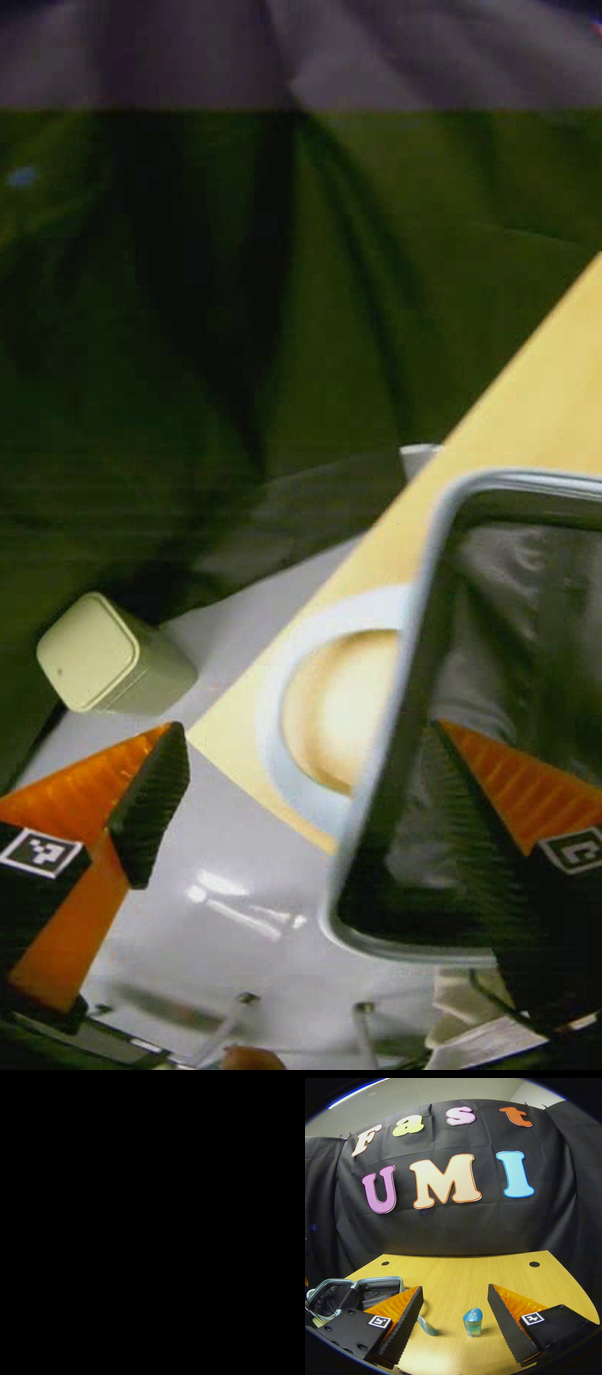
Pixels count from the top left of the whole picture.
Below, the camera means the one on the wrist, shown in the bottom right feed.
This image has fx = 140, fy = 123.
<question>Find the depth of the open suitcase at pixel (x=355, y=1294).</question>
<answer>About 13.8 inches.</answer>
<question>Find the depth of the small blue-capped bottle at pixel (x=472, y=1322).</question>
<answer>About 7.5 inches.</answer>
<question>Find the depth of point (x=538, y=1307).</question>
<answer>About 3.1 inches.</answer>
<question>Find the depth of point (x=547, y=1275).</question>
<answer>About 16.5 inches.</answer>
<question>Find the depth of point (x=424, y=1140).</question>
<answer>About 25.4 inches.</answer>
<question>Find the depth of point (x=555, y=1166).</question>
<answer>About 20.3 inches.</answer>
